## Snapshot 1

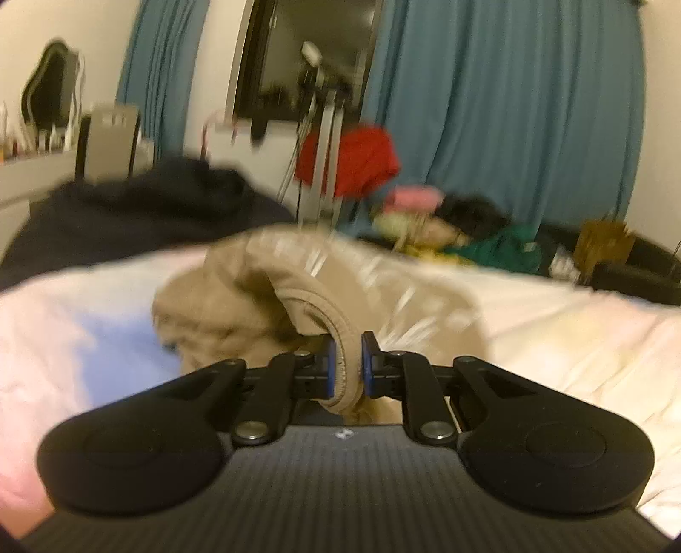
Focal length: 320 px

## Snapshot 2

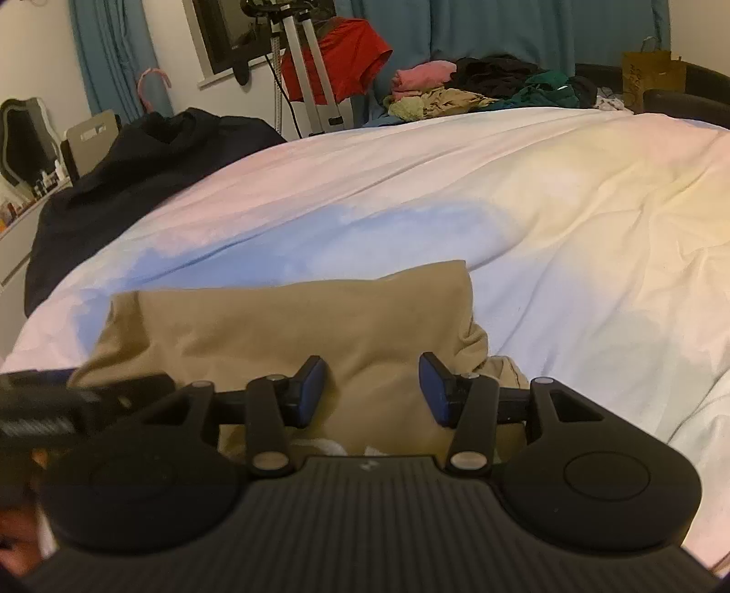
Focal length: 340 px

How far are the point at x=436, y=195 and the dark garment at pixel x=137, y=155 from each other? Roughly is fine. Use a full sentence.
From the point at x=436, y=195 to the dark garment at pixel x=137, y=155 it is 17 inches.
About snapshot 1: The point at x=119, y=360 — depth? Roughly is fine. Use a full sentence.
In camera coordinates, the point at x=119, y=360 has a depth of 9 inches.
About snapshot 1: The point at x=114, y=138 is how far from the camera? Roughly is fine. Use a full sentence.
Measured from the camera, the point at x=114, y=138 is 37 inches away.
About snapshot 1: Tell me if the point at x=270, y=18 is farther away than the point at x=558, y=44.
Yes
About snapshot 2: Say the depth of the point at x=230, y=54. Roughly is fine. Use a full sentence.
Measured from the camera, the point at x=230, y=54 is 51 inches away.
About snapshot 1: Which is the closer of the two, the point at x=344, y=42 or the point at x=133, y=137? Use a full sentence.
Of the point at x=344, y=42 and the point at x=133, y=137, the one in front from the camera's view is the point at x=133, y=137.
